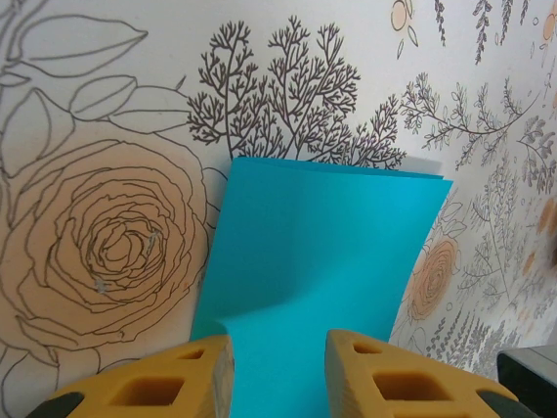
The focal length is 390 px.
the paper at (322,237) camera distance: 100 mm.
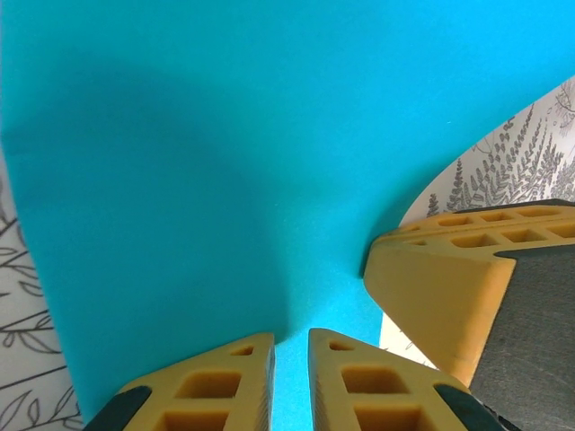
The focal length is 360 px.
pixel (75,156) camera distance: 52 mm.
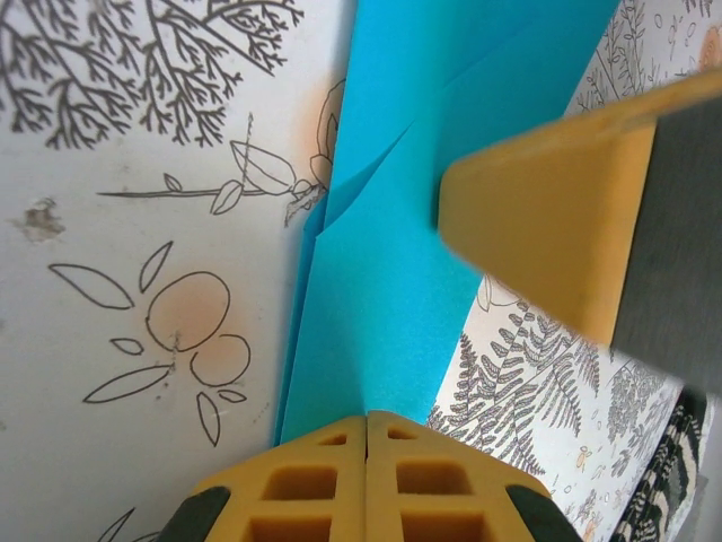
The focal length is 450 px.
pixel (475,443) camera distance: 130 mm.
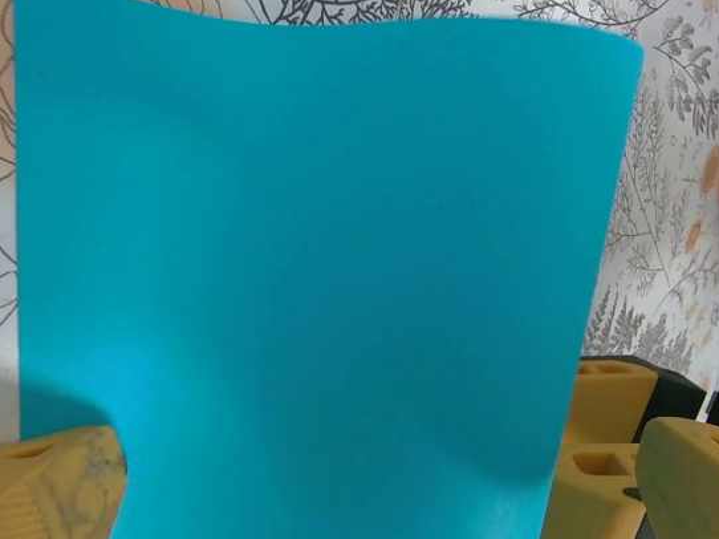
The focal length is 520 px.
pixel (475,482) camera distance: 113 mm.
